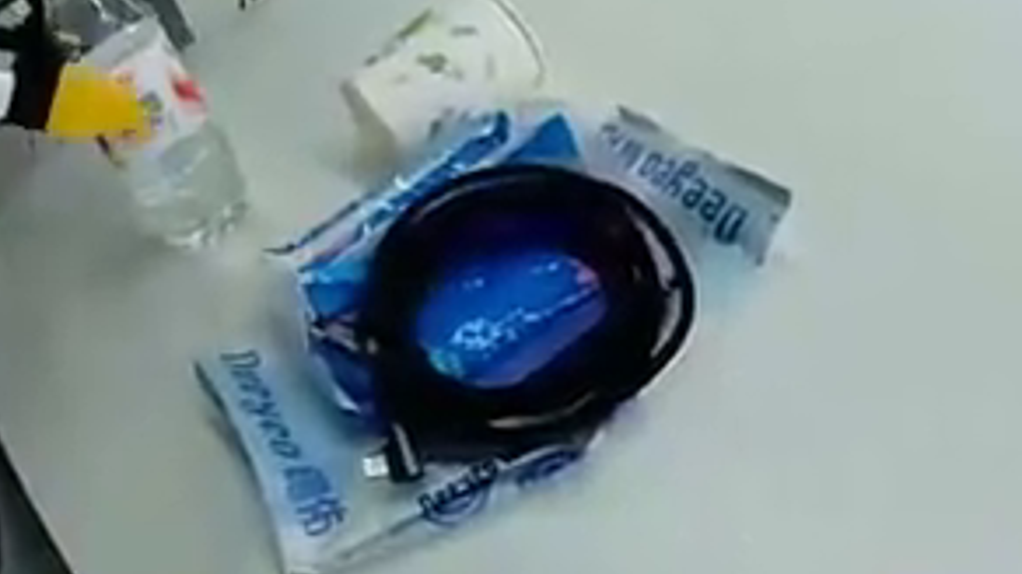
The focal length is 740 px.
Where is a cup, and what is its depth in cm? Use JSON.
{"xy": [460, 61], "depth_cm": 32.8}
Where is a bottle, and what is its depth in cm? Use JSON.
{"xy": [187, 194], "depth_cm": 32.8}
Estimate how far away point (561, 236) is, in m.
0.274
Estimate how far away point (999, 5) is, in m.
0.354
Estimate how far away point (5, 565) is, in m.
0.251
